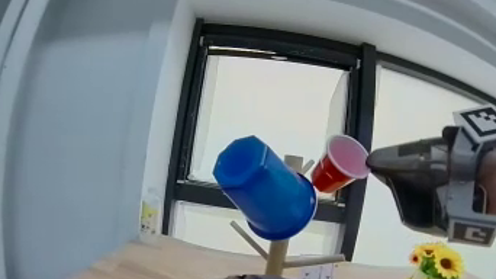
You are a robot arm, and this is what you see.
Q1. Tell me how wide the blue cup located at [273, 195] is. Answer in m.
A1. 0.046 m

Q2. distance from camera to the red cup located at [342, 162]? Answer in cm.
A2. 27.9 cm

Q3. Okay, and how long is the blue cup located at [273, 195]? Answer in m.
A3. 0.091 m

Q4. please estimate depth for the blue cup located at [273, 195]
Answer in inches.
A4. 6.1 in

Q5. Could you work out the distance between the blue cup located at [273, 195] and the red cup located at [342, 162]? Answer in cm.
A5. 17.4 cm

